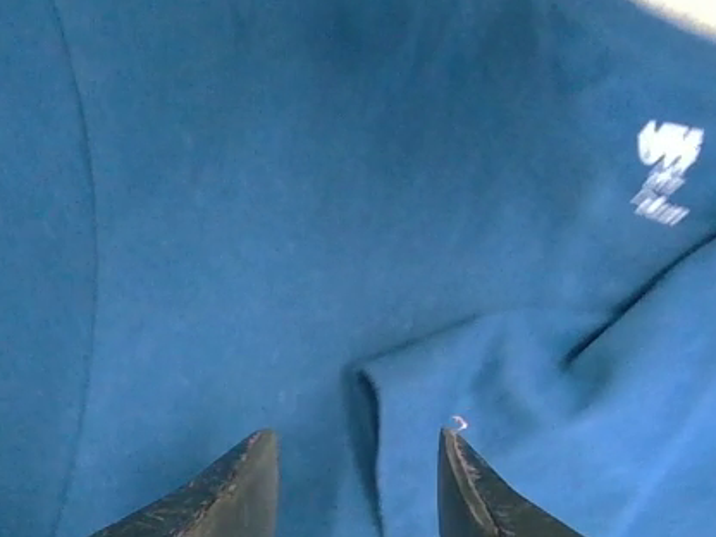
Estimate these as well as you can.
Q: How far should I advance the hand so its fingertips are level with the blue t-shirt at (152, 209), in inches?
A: About 2.4 inches.
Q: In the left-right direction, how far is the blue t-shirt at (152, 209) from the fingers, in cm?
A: 5.4 centimeters to the left.
